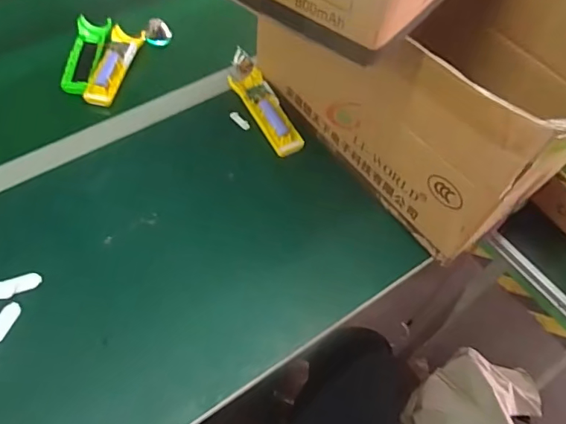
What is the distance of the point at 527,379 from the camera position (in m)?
1.29

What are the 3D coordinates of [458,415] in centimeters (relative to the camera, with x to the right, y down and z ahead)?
(39.9, 47.1, 110.9)

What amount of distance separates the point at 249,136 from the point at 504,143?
1.246ft

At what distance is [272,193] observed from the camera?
2.230 ft

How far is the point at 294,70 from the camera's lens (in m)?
0.68

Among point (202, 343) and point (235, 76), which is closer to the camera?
point (202, 343)

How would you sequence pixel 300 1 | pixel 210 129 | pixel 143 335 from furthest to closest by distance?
1. pixel 210 129
2. pixel 143 335
3. pixel 300 1

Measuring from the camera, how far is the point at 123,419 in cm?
48.5

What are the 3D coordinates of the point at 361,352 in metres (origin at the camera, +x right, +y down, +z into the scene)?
(0.111, 0.205, 0.689)

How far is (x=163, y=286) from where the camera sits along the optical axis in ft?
1.92

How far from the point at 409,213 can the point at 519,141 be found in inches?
7.97

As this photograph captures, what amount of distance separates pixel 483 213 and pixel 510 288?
1.09 m

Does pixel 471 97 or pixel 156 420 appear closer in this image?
pixel 471 97

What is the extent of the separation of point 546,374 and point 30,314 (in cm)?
133.7

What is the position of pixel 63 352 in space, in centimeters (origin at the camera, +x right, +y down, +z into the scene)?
(-25.1, 16.0, 51.7)

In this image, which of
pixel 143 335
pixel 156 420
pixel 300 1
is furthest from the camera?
pixel 143 335

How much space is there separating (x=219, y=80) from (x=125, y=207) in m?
0.27

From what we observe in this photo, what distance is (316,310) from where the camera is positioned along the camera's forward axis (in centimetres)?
60.9

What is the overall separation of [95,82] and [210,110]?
18.9 cm

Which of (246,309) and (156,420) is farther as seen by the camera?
(246,309)

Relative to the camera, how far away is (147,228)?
0.61m

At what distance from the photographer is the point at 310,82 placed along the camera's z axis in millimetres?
660

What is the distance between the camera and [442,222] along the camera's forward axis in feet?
1.89
